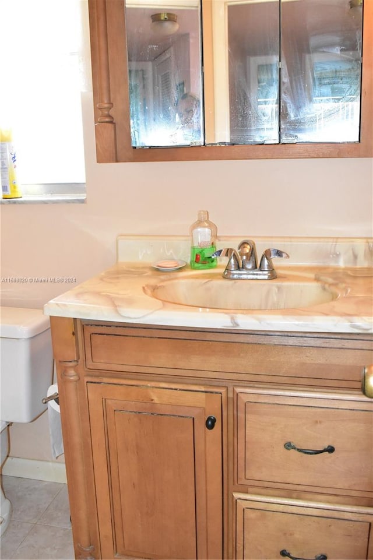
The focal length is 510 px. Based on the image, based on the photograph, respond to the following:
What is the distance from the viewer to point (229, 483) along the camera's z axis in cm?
116

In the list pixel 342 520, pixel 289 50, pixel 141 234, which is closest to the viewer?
pixel 342 520

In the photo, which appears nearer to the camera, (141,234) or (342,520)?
(342,520)

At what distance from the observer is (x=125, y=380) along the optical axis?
1169 mm

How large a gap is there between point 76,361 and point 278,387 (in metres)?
0.47

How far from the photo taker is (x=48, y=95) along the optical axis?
5.48 ft

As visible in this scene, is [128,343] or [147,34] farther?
[147,34]

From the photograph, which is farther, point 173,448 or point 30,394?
point 30,394

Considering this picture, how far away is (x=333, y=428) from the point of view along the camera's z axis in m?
1.06

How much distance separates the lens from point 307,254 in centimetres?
144

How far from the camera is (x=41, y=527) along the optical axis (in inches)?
66.2

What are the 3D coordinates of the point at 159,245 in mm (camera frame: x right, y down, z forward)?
(-81, -105, 1533)

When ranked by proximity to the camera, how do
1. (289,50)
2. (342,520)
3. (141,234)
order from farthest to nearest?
(141,234) > (289,50) > (342,520)

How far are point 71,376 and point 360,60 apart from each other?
1.03 m

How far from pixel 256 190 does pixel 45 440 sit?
119 centimetres

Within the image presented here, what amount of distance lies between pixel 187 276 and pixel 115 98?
52 centimetres

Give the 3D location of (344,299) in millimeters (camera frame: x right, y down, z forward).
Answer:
(342, 43, 1106)

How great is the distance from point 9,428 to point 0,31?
138 cm

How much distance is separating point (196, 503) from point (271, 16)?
1.21 m

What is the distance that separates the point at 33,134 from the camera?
171 cm

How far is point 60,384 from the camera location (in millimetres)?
1216

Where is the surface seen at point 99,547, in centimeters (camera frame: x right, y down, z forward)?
(-22, 68, 130)

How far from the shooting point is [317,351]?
3.40 ft
